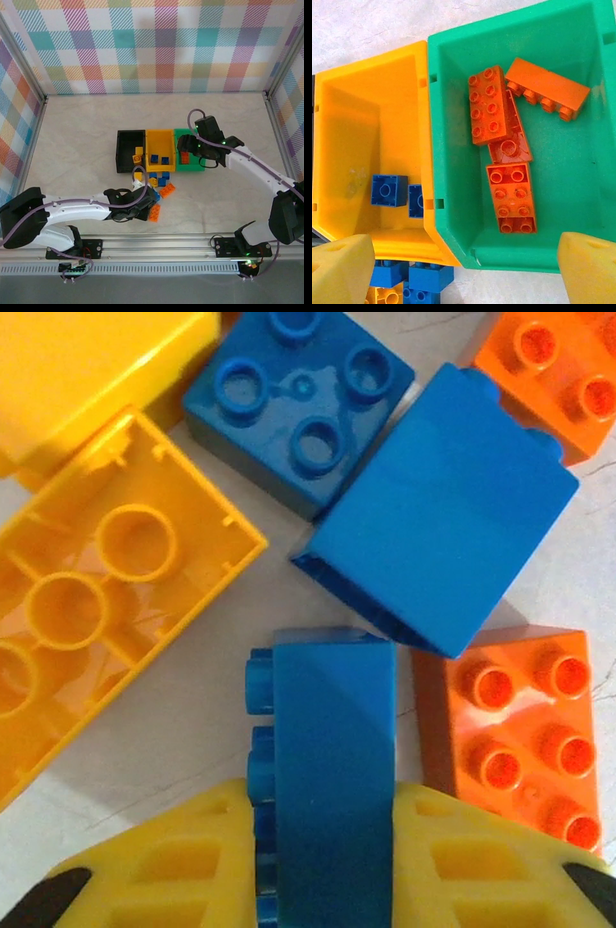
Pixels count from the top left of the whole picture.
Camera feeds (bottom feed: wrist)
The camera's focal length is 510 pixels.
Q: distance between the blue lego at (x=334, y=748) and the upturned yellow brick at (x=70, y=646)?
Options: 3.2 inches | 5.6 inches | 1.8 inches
1.8 inches

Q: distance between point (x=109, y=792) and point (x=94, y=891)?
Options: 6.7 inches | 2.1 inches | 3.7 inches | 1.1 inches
2.1 inches

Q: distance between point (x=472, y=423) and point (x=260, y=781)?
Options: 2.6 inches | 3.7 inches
2.6 inches

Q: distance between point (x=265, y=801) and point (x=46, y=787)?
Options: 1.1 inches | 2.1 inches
2.1 inches

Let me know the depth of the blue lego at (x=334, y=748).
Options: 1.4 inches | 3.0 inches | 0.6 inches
3.0 inches

